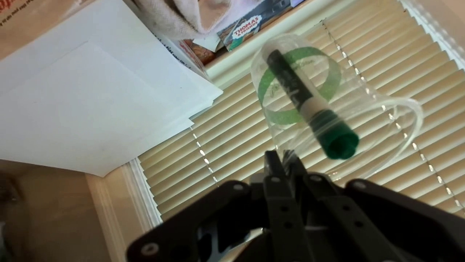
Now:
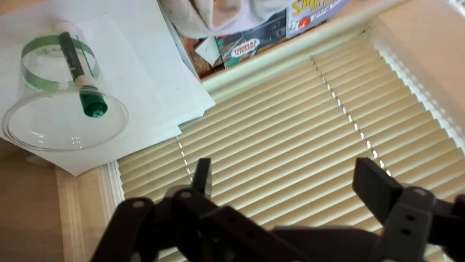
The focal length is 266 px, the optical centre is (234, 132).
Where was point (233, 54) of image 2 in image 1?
[234, 36]
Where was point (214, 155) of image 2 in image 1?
[229, 142]
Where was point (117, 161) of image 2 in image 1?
[138, 157]
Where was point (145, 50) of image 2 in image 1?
[138, 63]
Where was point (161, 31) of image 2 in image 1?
[150, 42]
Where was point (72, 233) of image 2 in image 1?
[111, 227]
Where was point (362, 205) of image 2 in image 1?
[384, 182]
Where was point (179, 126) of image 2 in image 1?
[190, 118]
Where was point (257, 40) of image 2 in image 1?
[258, 17]
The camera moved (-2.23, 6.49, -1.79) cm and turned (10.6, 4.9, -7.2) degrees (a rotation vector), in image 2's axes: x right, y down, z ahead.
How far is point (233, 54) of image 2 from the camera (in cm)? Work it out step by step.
Same point in image 1: (234, 36)
Lens distortion: small
With the camera's turn undone = (234, 36) rotated by (-10.6, -4.9, 7.2) degrees = (220, 88)
Shift in y = 88 - 54 = 34 px
Pixels from centre = 88 - 132 = -44 px
Depth = (focal length · move down - pixels from centre · move ahead) / shift = (266 · 6.49 - (-44) · (-1.79)) / 34 = (1726.34 - 78.76) / 34 = 1647.58 / 34 = 48.5 cm
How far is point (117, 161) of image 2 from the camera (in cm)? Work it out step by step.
Same point in image 1: (138, 157)
Lens distortion: small
With the camera's turn undone = (138, 157) rotated by (-10.6, -4.9, 7.2) degrees = (102, 195)
Shift in y = 195 - 161 = 34 px
Pixels from centre = 195 - 132 = 63 px
Depth = (focal length · move down - pixels from centre · move ahead) / shift = (266 · 6.49 - 63 · (-1.79)) / 34 = (1726.34 - (-112.77)) / 34 = 1839.11 / 34 = 54.1 cm
